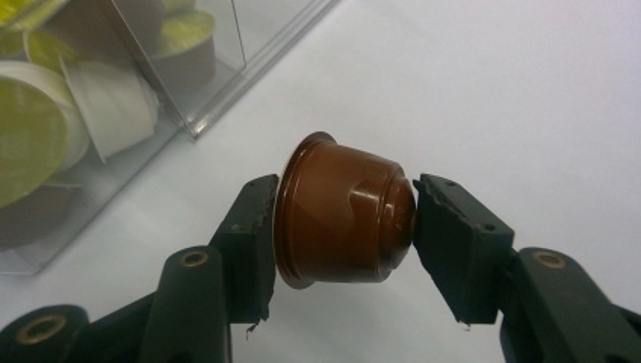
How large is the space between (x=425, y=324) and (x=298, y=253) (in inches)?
4.28

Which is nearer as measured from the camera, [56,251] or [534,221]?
[56,251]

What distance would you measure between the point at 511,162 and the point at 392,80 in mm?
92

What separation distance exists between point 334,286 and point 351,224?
0.307 ft

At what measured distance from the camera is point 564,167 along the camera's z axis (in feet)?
0.668

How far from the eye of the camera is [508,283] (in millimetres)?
68

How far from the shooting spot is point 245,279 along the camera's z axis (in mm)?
72

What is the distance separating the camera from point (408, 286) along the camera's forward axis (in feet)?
0.563

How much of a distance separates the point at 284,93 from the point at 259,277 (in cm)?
16.1

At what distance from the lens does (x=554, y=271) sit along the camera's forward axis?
6.3 cm

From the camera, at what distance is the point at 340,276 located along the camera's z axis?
9.2cm

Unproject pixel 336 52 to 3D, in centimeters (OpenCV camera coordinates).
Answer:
(1.1, -9.0, 22.8)

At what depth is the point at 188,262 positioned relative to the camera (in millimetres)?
66

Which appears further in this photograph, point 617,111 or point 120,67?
point 617,111

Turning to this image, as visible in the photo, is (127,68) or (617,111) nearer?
(127,68)

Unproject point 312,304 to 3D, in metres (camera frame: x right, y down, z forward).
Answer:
(-0.004, 0.062, 0.166)

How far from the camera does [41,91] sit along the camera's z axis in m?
0.112

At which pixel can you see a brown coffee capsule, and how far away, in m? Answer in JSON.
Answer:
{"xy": [343, 220], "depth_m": 0.087}
